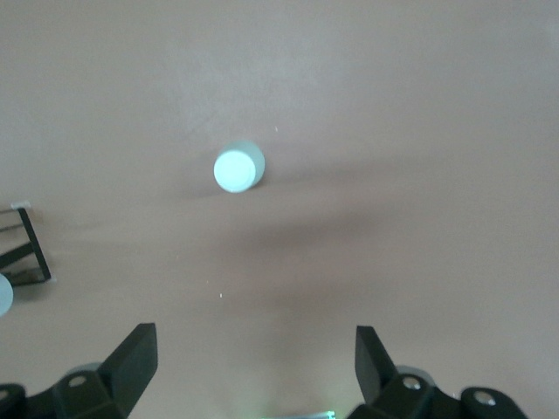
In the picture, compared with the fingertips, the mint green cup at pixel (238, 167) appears higher.
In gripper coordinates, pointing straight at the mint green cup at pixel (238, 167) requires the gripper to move up.
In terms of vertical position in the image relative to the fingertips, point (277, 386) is further down.
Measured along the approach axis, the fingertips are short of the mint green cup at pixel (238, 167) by 29.9 centimeters.
